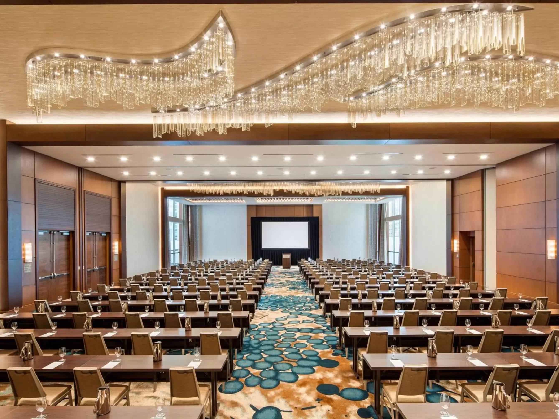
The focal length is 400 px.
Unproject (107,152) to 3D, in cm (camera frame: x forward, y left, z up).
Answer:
(1089, 459, 153)

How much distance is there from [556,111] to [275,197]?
14784 millimetres

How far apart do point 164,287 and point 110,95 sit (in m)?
8.26

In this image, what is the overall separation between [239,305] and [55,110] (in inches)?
218

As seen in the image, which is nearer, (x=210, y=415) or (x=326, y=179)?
(x=210, y=415)

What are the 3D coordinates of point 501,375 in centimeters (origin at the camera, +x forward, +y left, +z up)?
(413, -229, -171)

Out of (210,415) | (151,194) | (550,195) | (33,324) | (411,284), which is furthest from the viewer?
(151,194)

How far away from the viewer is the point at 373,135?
9.04 meters

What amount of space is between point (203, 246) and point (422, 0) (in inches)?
1094

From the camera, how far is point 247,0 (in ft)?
12.9

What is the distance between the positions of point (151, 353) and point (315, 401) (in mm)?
2414

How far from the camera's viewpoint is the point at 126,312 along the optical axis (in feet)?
25.0

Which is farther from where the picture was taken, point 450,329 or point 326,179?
point 326,179

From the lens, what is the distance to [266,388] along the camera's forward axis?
5.85m

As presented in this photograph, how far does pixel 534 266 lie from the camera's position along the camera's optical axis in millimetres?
10667

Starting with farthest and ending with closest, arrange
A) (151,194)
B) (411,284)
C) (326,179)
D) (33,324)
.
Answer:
(151,194)
(326,179)
(411,284)
(33,324)

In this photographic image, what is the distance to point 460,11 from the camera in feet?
14.8

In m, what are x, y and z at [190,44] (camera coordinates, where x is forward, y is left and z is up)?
(5.48, 1.20, 2.22)

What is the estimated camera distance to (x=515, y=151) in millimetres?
10963

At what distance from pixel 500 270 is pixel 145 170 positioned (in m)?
12.2

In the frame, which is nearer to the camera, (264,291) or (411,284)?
(411,284)

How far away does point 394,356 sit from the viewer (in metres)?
4.99

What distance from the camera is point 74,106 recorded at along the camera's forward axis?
8.15m
